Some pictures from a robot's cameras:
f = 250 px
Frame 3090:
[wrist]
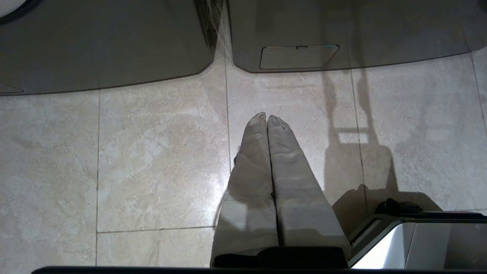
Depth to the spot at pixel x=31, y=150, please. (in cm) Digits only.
64
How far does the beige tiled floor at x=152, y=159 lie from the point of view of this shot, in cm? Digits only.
63
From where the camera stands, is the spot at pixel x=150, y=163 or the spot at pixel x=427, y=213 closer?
spot at pixel x=427, y=213
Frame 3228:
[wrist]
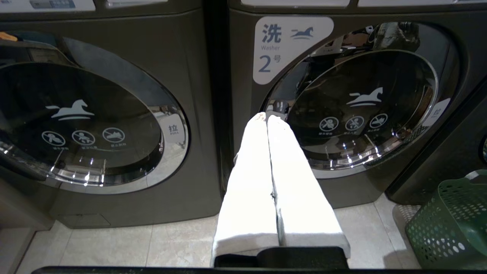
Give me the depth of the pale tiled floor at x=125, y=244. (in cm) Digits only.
101
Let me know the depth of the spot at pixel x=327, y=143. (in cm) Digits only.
77
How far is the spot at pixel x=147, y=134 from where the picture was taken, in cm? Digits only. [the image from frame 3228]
67
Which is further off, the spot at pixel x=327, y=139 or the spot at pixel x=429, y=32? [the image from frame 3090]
spot at pixel x=327, y=139
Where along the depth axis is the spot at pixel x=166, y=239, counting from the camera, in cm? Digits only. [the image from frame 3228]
103
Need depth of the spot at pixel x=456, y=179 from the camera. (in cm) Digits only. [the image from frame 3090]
62
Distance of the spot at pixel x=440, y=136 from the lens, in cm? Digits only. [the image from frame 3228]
84
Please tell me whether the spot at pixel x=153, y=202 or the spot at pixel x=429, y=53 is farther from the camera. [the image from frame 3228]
spot at pixel x=153, y=202
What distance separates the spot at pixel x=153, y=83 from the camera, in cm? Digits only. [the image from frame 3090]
65
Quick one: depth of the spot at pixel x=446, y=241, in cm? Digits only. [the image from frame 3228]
84
